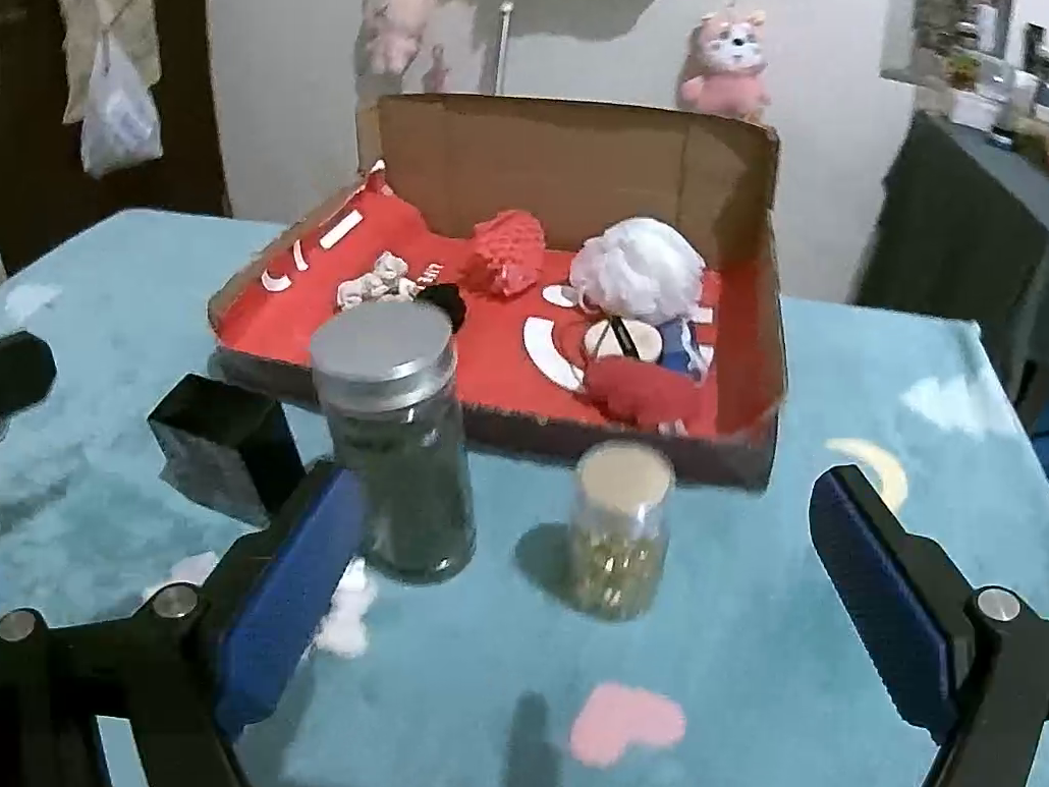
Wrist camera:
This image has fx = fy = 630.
proximity winner the grey lid at (384, 343) vs the red pouch at (640, 388): The grey lid.
the small jar at (617, 531) width estimate: 0.040 metres.
farther from lens, the red knit ball at (507, 253) or the black box at (220, 446): The red knit ball.
lens-to-small jar at (617, 531) distance: 0.227 metres.
depth to the white puff at (640, 267): 0.440 metres.
